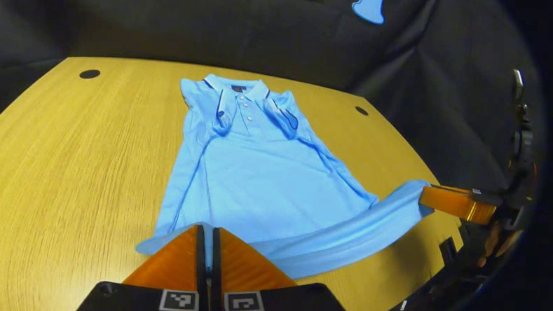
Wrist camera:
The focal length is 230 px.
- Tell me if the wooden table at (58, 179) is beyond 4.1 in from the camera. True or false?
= True
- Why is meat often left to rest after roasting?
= Resting lets the juices settle back into the meat so fewer run out when it is cut.
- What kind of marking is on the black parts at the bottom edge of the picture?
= Black and white square marker patterns
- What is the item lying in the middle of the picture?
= It is a short-sleeved polo shirt, partly lifted at its hem.
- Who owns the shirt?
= The photo can't show who owns the shirt.
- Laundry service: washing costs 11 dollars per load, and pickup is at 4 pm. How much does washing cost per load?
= 11 dollars per load
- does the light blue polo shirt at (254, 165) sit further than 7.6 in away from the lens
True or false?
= True
